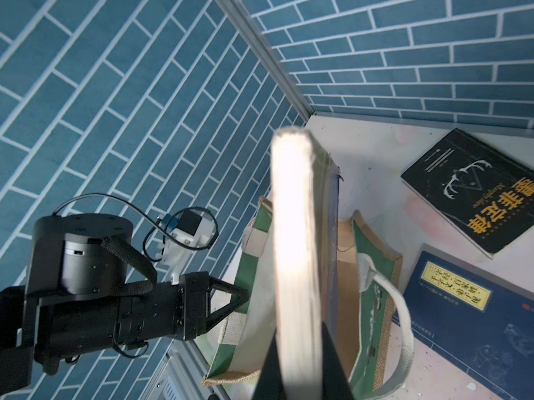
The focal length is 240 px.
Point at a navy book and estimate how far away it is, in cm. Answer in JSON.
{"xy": [489, 325], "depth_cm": 34.9}
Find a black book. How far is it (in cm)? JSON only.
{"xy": [494, 197], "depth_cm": 41.6}
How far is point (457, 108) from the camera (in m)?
0.49
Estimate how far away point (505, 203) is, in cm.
40.5
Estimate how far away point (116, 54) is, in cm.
42.8
